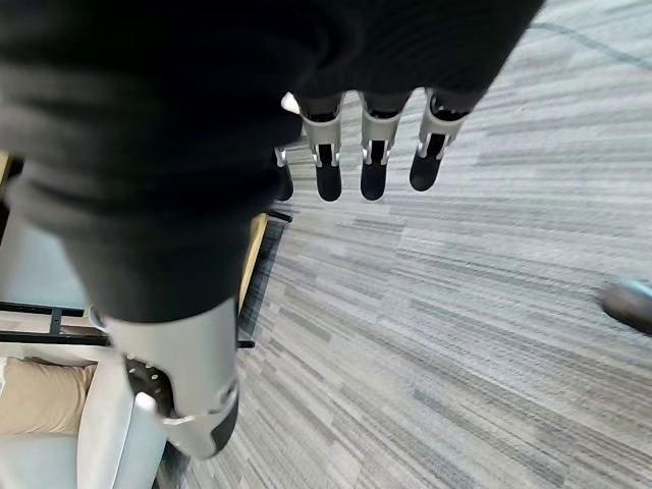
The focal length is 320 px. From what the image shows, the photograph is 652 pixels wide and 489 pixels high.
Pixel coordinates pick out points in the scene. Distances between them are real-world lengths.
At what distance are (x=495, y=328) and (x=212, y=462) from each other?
3.953 feet

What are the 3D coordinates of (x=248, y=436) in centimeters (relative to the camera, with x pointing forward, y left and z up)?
(113.5, 23.1, -62.1)

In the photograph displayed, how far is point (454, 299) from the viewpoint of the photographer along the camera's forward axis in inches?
26.87

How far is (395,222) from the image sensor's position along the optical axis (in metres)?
0.852

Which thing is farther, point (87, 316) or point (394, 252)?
point (87, 316)

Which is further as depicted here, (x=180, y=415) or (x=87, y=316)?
(x=87, y=316)

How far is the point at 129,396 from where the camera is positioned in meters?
1.197

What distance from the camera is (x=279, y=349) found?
1.109 metres

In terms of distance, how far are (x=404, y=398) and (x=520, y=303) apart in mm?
316

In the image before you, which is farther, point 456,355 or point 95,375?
point 95,375

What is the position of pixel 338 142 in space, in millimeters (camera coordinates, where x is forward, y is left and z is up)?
(149, -12, 56)

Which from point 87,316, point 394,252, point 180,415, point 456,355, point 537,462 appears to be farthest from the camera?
point 87,316

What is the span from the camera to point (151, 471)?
1291 millimetres

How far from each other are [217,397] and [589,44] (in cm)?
87.9

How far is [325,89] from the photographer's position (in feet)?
0.238

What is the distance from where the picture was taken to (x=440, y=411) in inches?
25.59

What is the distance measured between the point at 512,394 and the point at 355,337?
0.385m

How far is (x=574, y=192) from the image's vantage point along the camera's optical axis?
568 mm

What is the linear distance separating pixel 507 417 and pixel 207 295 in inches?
26.57

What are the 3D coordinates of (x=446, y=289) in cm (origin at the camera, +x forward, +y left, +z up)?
(70.0, -29.2, -6.2)

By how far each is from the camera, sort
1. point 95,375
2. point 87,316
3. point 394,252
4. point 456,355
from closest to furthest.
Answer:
point 456,355, point 394,252, point 87,316, point 95,375

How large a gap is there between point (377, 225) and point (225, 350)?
86.7 centimetres

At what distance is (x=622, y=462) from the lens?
0.439 m
